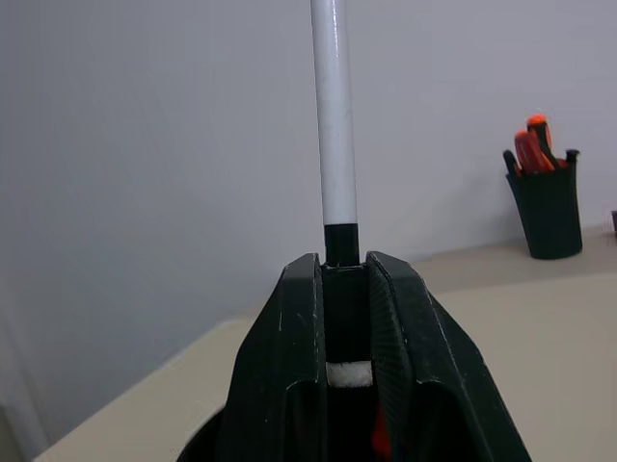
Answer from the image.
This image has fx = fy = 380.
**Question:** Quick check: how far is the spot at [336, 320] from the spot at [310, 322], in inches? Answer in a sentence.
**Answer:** distance from the spot at [336, 320] to the spot at [310, 322] is roughly 1 inch

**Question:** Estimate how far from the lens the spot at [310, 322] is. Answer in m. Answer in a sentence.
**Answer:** Seen from the camera, the spot at [310, 322] lies at a depth of 0.07 metres.

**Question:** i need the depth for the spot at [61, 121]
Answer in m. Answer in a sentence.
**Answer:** Looking through the camera, the spot at [61, 121] is about 0.83 metres away.

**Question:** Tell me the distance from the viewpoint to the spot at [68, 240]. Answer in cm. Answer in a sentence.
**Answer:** Measured from the camera, the spot at [68, 240] is 90 centimetres away.

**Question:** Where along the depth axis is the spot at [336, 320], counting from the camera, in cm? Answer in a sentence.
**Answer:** The camera sees the spot at [336, 320] at a depth of 9 centimetres.

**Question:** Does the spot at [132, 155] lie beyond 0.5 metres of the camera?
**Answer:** yes

